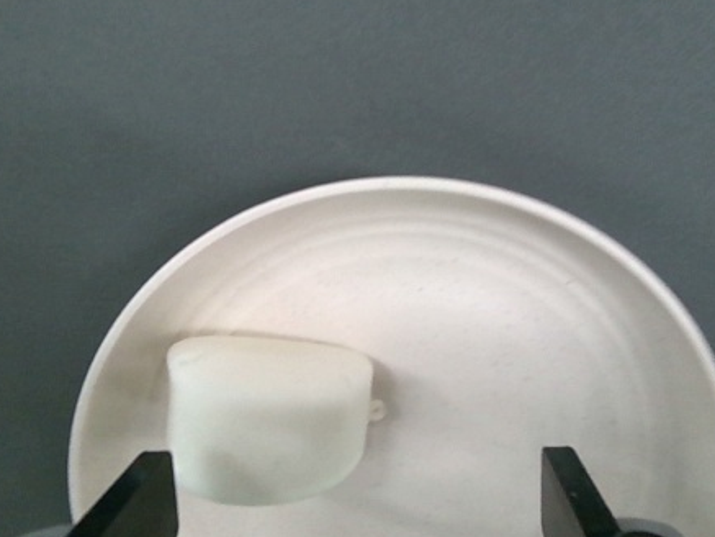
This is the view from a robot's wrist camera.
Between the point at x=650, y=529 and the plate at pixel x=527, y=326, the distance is 7 centimeters.
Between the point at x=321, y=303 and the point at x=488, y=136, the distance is 7 centimeters.
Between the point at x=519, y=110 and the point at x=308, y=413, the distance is 11 centimeters.
